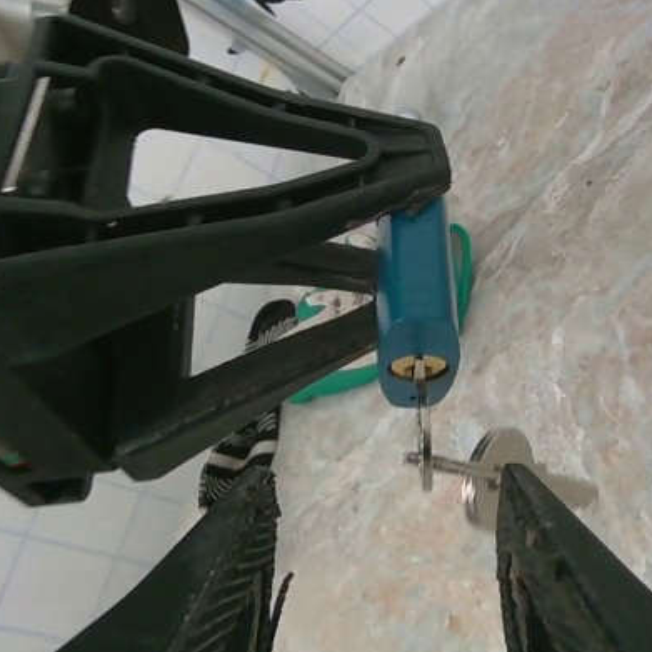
Query: Which direction and how far sideways to align the fingertips with the black-and-white striped cloth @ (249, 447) (inches)?
Result: left: 4.1
Query: Tell me the along-axis distance from the gripper's tips to the black-and-white striped cloth. (in inches) Number only.
Result: 13.0
